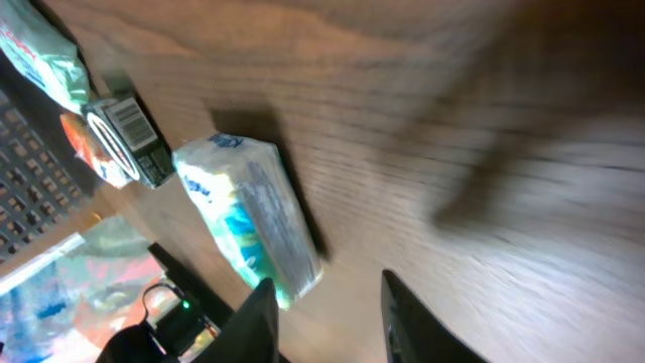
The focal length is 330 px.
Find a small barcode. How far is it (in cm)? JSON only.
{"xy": [128, 119], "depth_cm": 20.9}
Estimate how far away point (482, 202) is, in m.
0.081
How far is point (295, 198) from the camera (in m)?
0.140
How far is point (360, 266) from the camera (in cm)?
14.3
